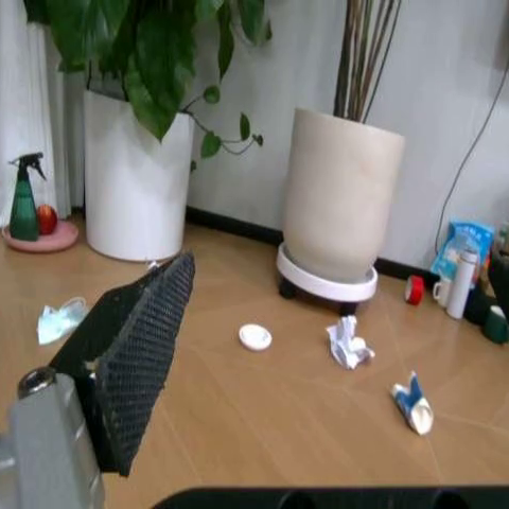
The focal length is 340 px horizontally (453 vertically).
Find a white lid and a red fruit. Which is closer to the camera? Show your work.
White lid: at (255, 336), depth ~ 98.7 cm
Red fruit: at (47, 217), depth ~ 120.9 cm
Comparison: 98.7 < 120.9
Closer to the camera: white lid
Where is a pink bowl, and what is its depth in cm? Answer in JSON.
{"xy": [66, 233], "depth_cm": 124.9}
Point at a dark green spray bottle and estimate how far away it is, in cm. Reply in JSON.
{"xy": [23, 227], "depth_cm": 113.2}
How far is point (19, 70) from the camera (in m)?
1.13
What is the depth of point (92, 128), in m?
1.13
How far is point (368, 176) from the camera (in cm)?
109.6
